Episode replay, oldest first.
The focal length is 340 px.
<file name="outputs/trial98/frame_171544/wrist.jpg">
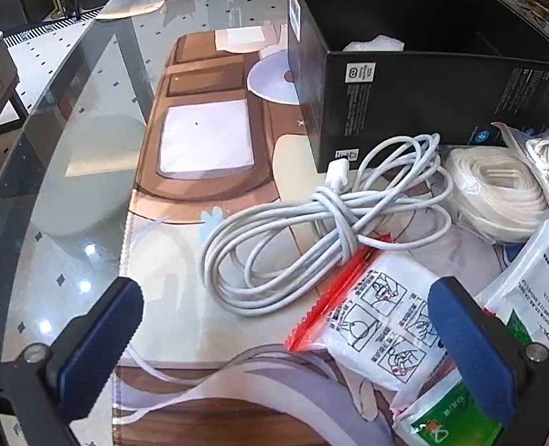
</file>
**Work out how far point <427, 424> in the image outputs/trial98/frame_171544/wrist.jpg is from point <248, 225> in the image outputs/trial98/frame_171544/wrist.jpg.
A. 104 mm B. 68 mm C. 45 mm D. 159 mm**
A. 104 mm

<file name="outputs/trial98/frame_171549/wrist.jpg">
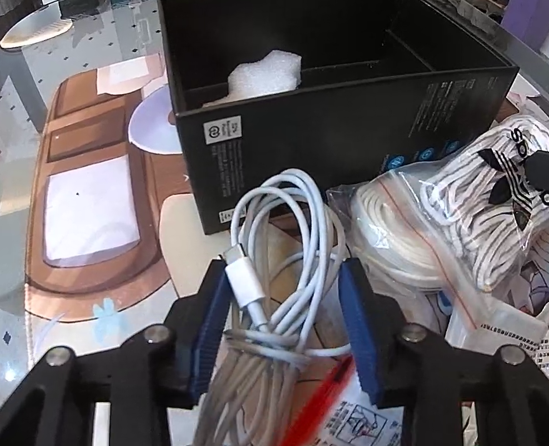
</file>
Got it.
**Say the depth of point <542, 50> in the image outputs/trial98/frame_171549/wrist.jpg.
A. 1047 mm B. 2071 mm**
A. 1047 mm

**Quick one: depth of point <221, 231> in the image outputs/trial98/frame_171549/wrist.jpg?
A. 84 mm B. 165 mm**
B. 165 mm

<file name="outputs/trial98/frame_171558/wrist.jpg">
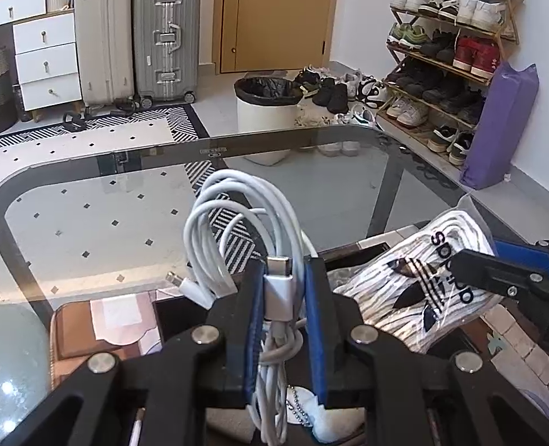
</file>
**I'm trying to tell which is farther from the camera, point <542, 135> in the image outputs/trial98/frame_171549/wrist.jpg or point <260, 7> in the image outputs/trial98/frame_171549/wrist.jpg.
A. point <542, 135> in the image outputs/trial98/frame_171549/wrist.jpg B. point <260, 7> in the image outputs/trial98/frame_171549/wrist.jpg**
B. point <260, 7> in the image outputs/trial98/frame_171549/wrist.jpg

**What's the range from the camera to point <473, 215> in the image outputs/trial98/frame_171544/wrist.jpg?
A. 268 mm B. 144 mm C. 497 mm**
B. 144 mm

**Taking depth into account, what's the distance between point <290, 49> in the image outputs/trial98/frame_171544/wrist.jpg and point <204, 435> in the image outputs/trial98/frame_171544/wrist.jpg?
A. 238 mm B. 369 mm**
A. 238 mm

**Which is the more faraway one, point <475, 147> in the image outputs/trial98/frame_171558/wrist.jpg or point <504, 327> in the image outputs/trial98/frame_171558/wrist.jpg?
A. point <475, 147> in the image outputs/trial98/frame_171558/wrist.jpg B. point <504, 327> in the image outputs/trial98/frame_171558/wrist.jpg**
A. point <475, 147> in the image outputs/trial98/frame_171558/wrist.jpg

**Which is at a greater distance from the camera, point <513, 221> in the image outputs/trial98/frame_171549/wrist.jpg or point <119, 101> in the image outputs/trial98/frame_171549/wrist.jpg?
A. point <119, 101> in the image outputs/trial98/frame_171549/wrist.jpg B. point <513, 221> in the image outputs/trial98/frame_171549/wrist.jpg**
A. point <119, 101> in the image outputs/trial98/frame_171549/wrist.jpg

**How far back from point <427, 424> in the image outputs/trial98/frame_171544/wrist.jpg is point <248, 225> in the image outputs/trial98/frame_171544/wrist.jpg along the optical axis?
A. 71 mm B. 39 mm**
B. 39 mm

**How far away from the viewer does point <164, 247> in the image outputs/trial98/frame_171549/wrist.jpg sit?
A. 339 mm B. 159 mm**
B. 159 mm

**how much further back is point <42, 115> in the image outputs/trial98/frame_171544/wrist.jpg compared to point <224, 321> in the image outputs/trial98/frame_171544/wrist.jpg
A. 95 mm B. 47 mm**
A. 95 mm

